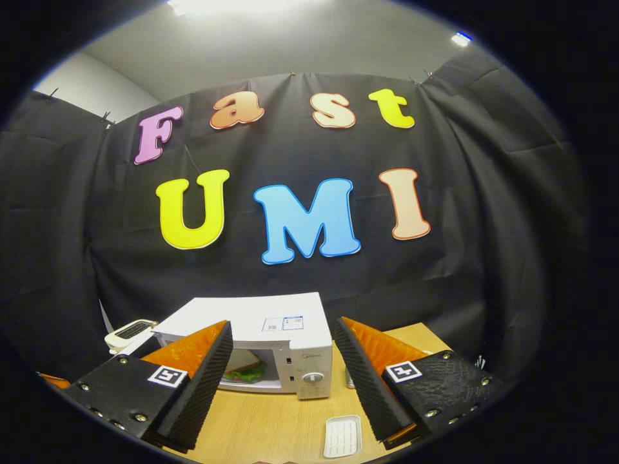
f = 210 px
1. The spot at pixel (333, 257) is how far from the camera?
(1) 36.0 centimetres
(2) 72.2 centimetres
(2)
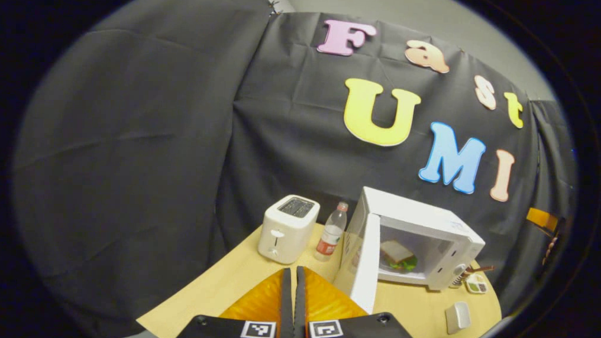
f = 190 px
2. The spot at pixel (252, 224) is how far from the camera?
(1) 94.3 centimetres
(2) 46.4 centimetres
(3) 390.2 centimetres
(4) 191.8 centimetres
(1)
